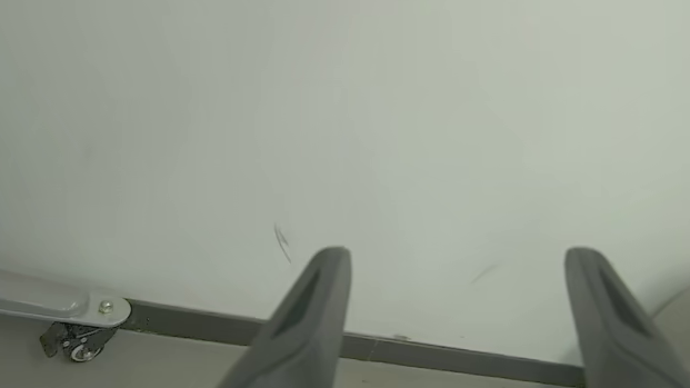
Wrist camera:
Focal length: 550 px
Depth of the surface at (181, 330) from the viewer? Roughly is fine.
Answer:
0.74 meters
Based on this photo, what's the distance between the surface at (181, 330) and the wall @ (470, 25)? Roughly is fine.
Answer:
0.52 meters
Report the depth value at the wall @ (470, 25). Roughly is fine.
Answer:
0.53 meters
